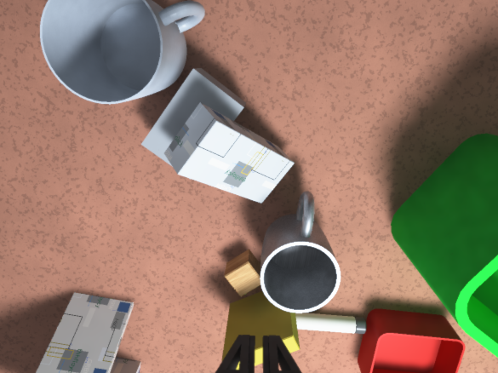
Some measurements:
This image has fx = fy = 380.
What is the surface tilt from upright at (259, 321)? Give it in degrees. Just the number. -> 0
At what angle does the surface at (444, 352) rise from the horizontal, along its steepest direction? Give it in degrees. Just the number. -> 90
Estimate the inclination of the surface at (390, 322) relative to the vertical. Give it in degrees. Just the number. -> 0
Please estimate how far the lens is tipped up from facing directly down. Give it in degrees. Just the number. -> 18
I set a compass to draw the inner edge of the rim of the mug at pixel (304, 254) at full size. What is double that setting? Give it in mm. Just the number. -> 65
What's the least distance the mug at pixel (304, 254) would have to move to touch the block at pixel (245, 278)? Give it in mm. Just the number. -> 9
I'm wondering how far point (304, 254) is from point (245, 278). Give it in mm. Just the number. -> 67
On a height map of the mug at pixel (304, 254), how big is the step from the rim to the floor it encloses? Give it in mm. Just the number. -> 68
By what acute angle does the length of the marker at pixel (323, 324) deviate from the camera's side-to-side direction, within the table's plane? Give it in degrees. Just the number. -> 5
